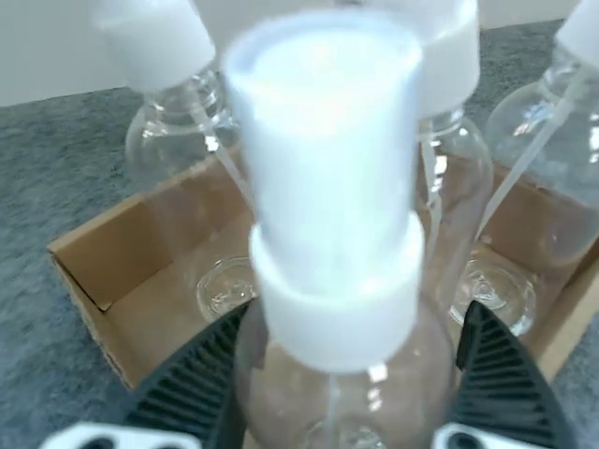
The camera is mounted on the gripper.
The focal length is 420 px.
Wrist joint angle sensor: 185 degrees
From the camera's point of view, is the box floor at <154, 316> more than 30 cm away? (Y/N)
N
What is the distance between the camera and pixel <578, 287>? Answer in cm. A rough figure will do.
15 cm
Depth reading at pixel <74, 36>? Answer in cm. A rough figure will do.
28 cm
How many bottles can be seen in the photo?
There are four bottles.
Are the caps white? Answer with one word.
Yes
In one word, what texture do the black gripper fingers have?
Ridged
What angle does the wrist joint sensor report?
185 degrees
